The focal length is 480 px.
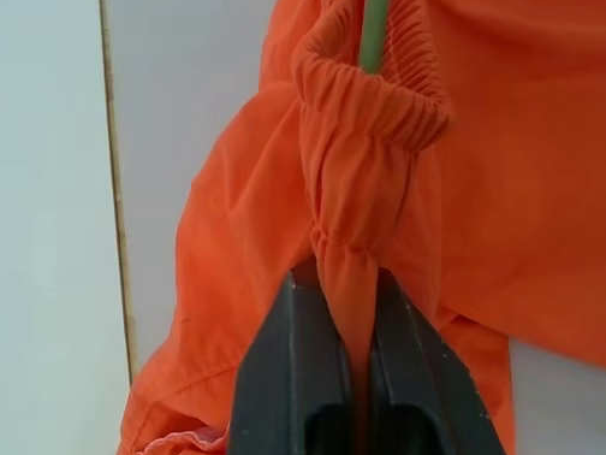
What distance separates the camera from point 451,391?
0.207ft

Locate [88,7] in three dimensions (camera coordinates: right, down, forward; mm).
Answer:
(-161, -165, 353)

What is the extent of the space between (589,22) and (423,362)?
230mm

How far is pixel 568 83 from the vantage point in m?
0.226

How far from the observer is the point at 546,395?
0.208 m

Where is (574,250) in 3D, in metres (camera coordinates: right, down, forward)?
(0.122, 0.011, 0.214)

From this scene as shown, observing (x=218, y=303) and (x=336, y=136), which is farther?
(x=218, y=303)

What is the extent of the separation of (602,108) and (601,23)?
0.040 metres

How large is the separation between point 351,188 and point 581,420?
7.85 inches

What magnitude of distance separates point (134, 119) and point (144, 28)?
68mm

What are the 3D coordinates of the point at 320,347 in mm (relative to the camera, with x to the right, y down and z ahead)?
(2, 17, 65)

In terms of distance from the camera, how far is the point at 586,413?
20.4 centimetres

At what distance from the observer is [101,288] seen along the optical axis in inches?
11.68

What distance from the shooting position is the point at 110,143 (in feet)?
1.053

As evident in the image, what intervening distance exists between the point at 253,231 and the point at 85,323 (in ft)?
0.784

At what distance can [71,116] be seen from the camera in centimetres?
33.7

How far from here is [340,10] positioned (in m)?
0.077

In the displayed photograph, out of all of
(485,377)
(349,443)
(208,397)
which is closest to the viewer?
(349,443)

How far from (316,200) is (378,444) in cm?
3.6

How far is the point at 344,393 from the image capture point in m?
0.061

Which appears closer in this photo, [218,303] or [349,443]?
[349,443]

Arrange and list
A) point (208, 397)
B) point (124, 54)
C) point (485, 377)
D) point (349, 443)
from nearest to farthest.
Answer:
point (349, 443) < point (208, 397) < point (485, 377) < point (124, 54)

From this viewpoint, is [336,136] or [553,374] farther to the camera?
[553,374]
